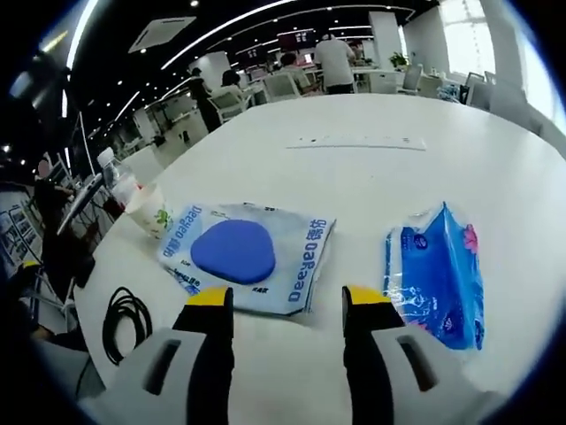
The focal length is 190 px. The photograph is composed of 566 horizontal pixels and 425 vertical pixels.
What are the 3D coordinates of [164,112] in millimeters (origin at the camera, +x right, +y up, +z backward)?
(-3509, 2786, -3965)

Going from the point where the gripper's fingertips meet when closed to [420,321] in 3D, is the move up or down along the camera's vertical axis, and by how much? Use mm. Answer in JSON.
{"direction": "down", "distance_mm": 30}

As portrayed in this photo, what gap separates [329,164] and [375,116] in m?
0.29

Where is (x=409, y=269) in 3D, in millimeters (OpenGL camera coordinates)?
(107, -53, -133)

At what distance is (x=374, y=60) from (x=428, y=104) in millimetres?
4516

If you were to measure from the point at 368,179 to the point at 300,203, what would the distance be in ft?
0.34

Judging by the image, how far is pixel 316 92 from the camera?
2.04 metres

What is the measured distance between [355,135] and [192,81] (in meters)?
3.58

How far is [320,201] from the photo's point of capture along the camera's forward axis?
0.24 meters

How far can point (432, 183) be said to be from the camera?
207 millimetres

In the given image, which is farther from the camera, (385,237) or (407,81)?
(407,81)

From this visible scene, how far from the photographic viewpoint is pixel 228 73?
206.9cm

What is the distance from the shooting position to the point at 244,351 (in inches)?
4.80

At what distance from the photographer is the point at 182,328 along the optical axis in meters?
0.06

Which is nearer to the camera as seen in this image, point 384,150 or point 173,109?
point 384,150

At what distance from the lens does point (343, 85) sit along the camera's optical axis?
2037mm

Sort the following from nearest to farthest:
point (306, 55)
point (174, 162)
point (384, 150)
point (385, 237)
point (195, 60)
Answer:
point (385, 237) < point (384, 150) < point (174, 162) < point (306, 55) < point (195, 60)

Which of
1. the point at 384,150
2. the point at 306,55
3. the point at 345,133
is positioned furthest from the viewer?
the point at 306,55

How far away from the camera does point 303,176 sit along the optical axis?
28.9cm

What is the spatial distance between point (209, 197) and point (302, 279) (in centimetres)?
24.3

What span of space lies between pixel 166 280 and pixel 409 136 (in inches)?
19.86

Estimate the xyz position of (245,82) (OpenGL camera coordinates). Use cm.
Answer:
(-79.2, 242.3, -292.7)

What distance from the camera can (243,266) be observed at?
17.8 centimetres

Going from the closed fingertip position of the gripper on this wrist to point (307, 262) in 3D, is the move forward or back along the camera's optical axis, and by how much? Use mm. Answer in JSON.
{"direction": "forward", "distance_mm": 31}

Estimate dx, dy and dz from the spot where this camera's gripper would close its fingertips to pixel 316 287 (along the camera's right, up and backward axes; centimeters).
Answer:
(1.5, -1.4, -2.9)

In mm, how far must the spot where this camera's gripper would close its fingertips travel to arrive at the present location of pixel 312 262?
31

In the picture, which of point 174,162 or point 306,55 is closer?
point 174,162
